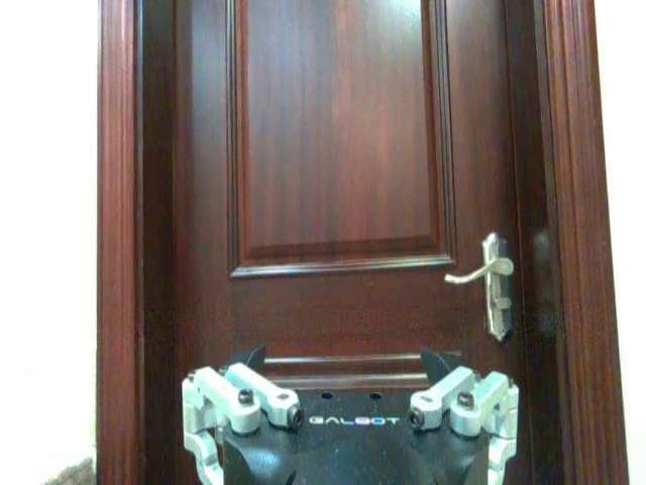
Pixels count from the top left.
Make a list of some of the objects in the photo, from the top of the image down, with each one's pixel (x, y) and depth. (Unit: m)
brown wooden door: [335, 161], 0.661 m
silver door handle: [497, 269], 0.578 m

